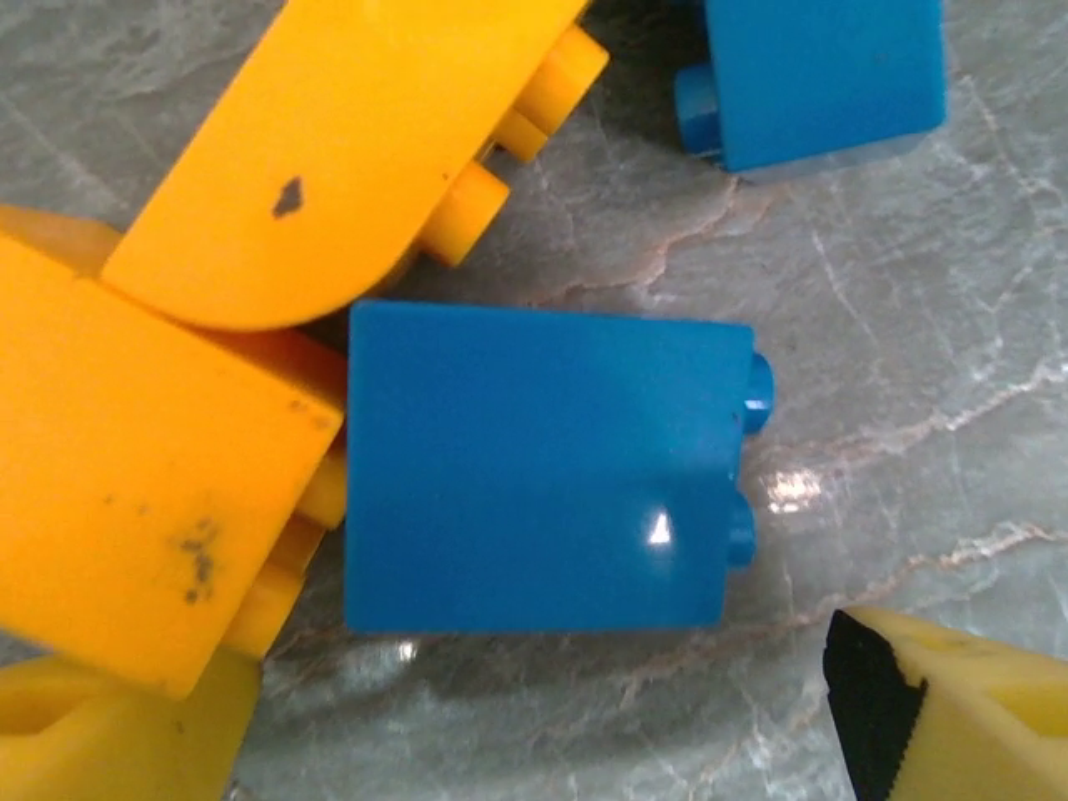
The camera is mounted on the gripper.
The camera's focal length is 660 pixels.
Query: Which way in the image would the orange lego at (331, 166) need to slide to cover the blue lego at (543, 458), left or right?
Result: right
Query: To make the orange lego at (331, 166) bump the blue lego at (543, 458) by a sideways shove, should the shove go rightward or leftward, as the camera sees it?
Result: rightward
